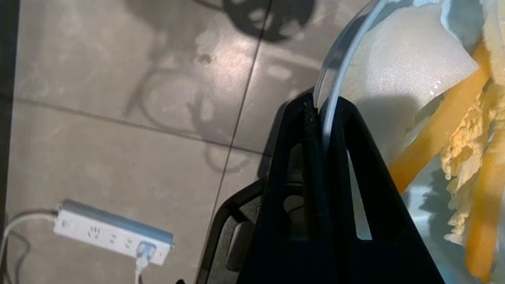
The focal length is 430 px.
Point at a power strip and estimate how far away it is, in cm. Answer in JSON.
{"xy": [91, 225], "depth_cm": 79.8}
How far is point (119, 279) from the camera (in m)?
0.891
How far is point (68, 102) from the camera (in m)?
0.737
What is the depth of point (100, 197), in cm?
81.0
